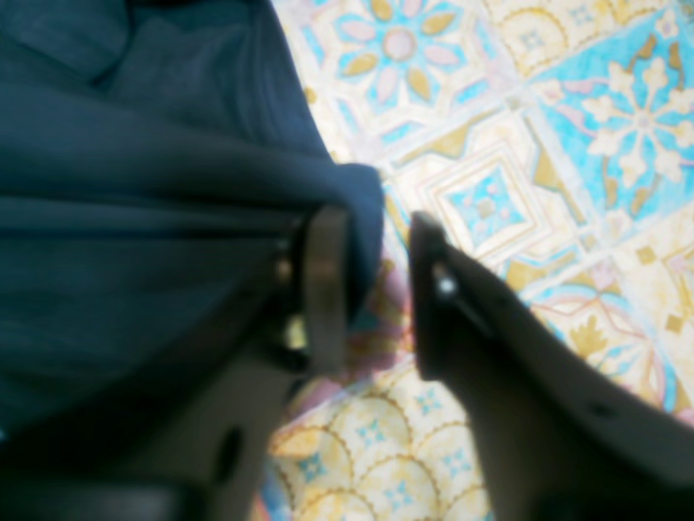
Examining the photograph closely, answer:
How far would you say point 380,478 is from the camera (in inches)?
6.67

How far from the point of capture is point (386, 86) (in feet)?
0.620

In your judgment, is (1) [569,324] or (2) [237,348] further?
(1) [569,324]

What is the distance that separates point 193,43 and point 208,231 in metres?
0.081

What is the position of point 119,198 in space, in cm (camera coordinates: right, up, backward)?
(-9.1, 2.5, -16.5)

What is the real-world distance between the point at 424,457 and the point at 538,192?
5.16 inches

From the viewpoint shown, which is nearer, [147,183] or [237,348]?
[237,348]

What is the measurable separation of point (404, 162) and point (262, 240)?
75 millimetres

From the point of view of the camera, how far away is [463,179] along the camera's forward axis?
0.601 ft

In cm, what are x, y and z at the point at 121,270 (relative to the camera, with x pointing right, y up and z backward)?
(-9.1, -0.4, -16.7)

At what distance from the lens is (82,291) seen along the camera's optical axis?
0.166m

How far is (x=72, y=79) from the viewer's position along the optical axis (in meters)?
0.171

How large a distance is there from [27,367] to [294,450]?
110 mm

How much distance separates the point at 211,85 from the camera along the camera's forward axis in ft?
0.555

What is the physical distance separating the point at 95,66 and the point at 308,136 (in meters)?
0.092

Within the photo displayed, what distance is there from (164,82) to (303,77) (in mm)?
60

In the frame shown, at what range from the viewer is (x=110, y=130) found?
0.163 metres

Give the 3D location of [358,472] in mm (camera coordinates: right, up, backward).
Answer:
(5, -91, -170)

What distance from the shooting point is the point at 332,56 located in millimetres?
191

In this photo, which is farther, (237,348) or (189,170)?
(189,170)

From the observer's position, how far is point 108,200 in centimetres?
16.6
